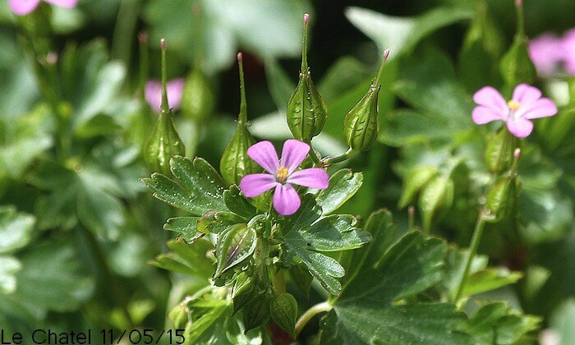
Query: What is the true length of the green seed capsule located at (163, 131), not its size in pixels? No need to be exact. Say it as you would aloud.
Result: two centimetres
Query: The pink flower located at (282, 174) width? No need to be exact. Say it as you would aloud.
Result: one centimetre
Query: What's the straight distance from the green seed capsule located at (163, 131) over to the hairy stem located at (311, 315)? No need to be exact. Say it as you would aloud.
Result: three centimetres
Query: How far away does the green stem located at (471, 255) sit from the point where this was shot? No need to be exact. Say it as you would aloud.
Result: seventeen centimetres
